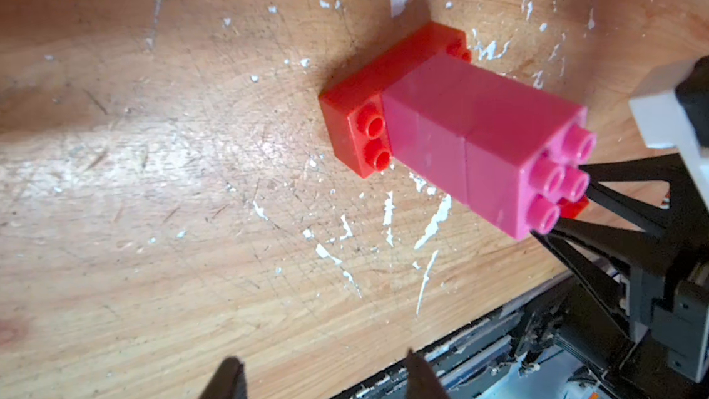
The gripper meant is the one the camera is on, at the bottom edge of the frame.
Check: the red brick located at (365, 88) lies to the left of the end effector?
Nope.

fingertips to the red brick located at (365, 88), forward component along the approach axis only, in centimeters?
Approx. 8.7 cm.

